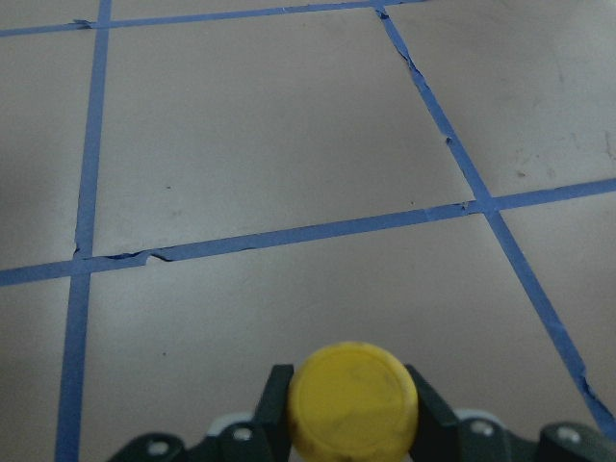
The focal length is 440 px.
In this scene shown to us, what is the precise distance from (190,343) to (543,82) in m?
0.327

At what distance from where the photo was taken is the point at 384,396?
0.130 metres

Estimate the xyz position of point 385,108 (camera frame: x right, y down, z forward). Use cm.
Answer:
(5.3, -8.9, 32.9)

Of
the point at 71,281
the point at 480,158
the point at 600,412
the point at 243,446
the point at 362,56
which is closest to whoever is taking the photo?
the point at 243,446

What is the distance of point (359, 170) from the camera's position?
0.293 m

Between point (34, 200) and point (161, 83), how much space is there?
0.419 ft

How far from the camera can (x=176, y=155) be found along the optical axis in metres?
0.297

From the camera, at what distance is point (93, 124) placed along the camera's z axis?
1.023 ft

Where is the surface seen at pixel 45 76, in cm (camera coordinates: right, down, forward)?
(-20.6, -11.7, 34.0)

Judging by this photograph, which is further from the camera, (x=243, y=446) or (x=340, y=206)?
(x=340, y=206)

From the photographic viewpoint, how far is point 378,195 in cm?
28.1

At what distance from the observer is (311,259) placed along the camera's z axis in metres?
0.254

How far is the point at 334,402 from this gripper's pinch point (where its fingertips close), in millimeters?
32

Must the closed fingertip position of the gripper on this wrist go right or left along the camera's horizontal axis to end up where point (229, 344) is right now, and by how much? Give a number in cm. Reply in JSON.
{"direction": "left", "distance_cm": 5.3}

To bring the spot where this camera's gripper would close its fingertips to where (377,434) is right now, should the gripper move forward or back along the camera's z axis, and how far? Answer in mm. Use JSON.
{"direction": "back", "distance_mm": 35}

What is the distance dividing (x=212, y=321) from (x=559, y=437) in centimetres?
16.8

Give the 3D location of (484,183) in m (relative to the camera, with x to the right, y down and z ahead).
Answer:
(0.111, -0.029, 0.289)

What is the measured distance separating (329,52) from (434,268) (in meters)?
0.211

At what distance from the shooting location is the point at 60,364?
216 mm

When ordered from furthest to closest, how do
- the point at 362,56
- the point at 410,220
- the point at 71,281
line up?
the point at 362,56 → the point at 410,220 → the point at 71,281

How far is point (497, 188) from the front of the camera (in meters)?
0.287

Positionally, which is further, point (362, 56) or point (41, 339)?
point (362, 56)

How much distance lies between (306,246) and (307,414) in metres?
0.137

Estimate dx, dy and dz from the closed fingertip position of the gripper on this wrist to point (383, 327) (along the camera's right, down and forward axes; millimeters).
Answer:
(26, -8, 71)

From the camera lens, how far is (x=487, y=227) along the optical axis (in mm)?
269

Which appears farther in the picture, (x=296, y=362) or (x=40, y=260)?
(x=40, y=260)

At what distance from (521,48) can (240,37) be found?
0.786 feet
